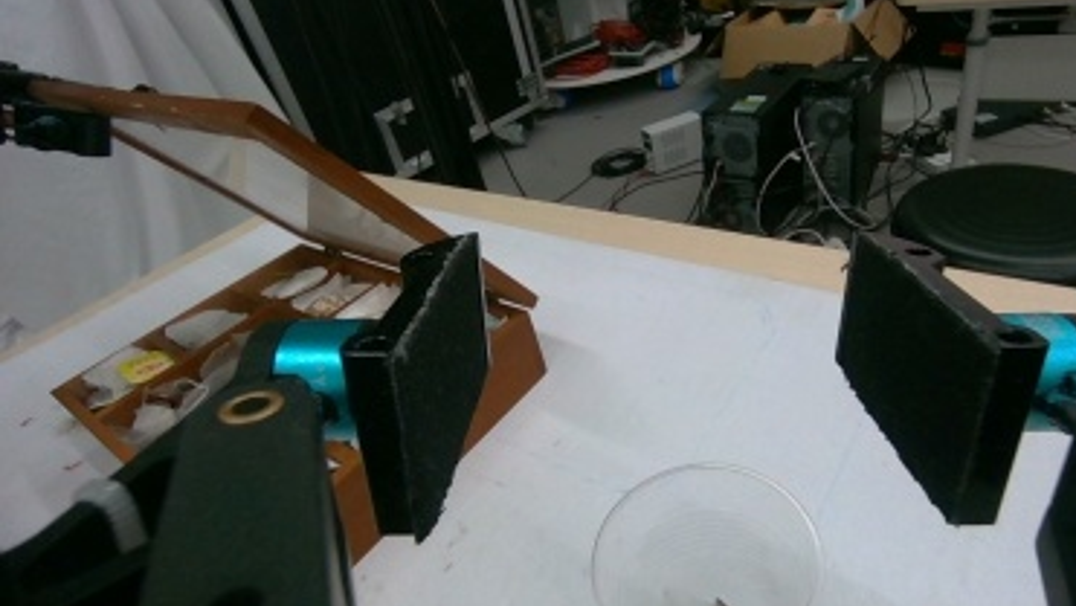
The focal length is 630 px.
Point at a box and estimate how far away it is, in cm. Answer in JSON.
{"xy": [787, 30], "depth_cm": 237.1}
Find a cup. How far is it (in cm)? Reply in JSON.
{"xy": [706, 549], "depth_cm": 21.7}
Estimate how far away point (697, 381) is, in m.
0.386
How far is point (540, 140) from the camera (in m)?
2.708
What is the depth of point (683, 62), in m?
3.084
